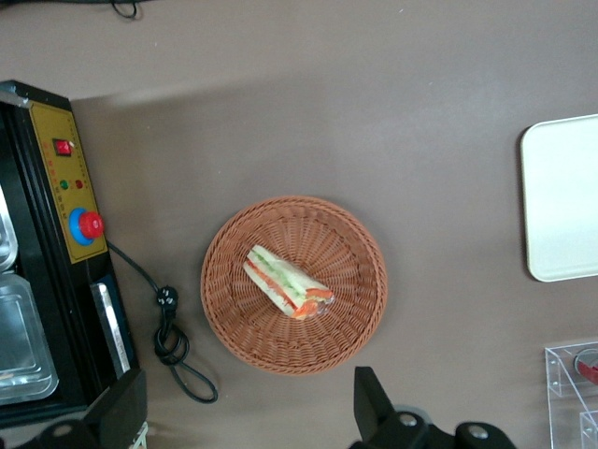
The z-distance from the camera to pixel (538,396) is 620mm.
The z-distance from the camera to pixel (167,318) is 606mm.
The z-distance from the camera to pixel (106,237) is 596mm.
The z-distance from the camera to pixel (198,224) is 591mm.
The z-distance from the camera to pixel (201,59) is 552mm.
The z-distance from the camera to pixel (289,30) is 544mm.
